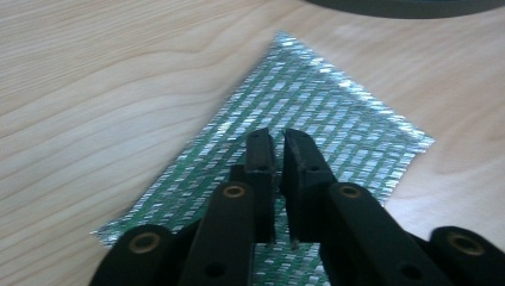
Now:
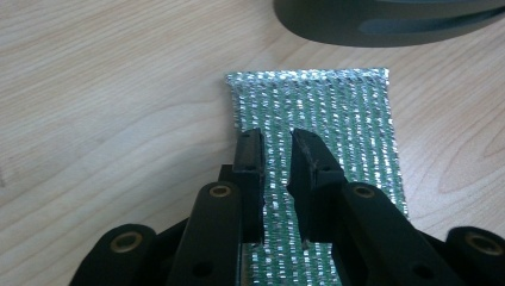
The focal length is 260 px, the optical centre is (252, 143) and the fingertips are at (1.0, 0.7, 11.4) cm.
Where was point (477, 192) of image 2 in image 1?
[478, 178]
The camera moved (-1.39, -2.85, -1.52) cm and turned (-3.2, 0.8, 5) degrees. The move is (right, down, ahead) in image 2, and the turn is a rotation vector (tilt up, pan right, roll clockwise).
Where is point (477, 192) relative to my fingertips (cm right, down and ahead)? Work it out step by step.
Match in image 1: (478, 178)
Lens distortion: small
With the camera's turn undone = (478, 178) rotated by (3.2, -0.8, -5) degrees = (472, 144)
Disparity in y = 144 - 192 = -48 px
Pixels from centre = 144 - 143 = 1 px
Depth = (focal length * move down - pixels from centre * move ahead) / disparity = (260 * (-2.85) - 1 * (-1.52)) / (-48) = (-741 - (-1.52)) / (-48) = -739.48 / (-48) = 15.4 cm
Right of the camera ≈ 13.5 cm
Down from the camera ≈ 3.0 cm
Offset = (right, down, depth) - fingertips = (13.5, 3.0, 15.4) - (1.0, 0.7, 11.4) = (12.5, 2.3, 4.0) cm
Between the fingers? no
